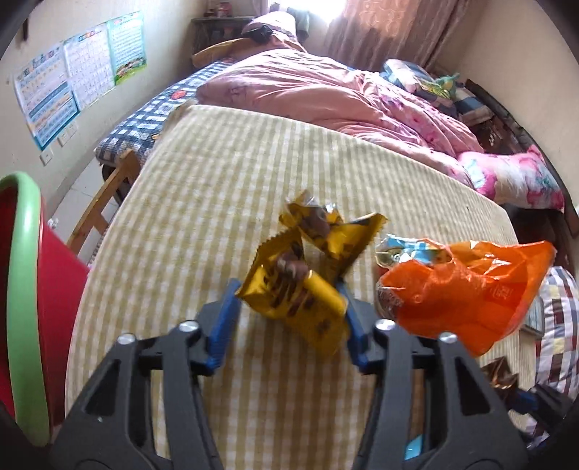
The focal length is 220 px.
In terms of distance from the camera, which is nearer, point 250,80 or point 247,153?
point 247,153

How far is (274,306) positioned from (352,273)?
0.07 m

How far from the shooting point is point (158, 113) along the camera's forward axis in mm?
716

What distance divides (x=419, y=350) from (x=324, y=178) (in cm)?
15.5

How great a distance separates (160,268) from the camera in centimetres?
12.1

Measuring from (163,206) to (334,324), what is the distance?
13.6 cm

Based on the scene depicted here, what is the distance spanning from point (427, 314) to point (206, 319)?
117 mm

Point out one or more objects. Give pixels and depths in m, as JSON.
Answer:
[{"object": "orange plastic bag", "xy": [460, 289], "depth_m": 0.094}, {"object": "pink quilt", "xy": [326, 87], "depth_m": 0.700}, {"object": "crumpled yellow snack wrapper", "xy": [308, 278], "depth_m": 0.096}]

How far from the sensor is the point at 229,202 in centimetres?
15.7

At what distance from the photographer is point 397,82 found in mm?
1201

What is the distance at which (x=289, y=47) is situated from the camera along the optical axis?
112.0 centimetres

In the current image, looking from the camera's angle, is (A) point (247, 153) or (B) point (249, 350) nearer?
(B) point (249, 350)

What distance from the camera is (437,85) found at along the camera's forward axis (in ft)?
3.70

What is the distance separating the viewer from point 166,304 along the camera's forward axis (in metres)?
0.11

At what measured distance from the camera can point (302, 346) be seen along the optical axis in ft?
0.38

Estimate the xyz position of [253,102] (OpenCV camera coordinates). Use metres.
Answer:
(-0.122, -0.433, 0.681)

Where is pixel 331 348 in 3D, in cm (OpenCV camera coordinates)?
(2.2, 6.2, 10.1)

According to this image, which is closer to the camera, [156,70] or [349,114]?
[349,114]
